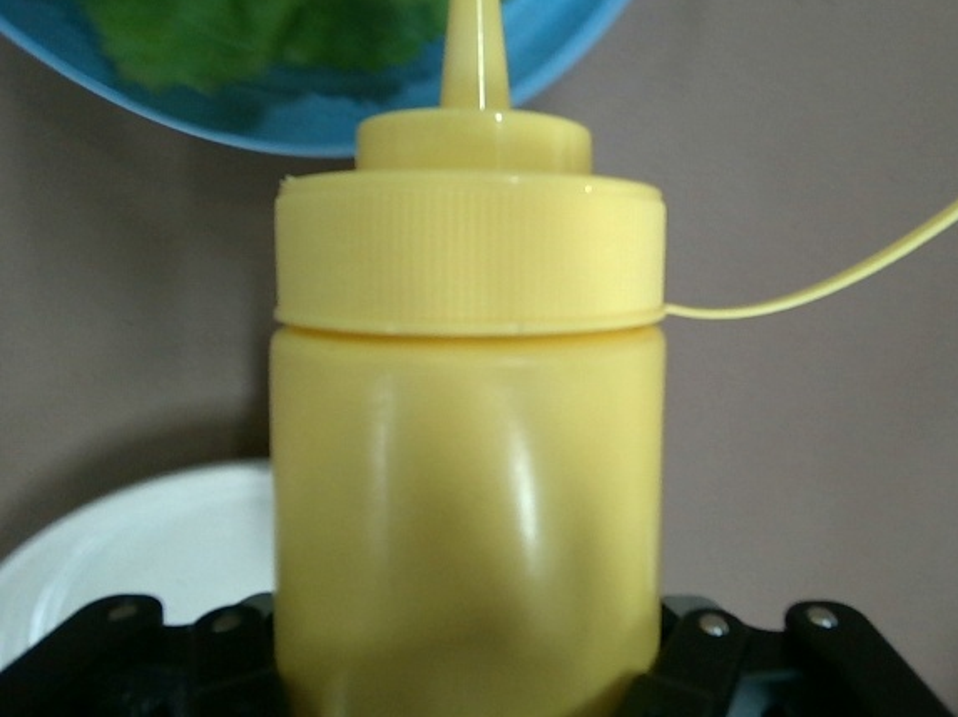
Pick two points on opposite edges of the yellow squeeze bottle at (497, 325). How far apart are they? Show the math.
Actual span ≈ 5.5 cm
Opposite edges: (283, 325), (656, 325)
Apparent span = 656 − 283 = 373 px
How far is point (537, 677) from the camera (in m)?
0.086
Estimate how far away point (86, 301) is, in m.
0.196
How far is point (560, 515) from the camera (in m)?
0.086
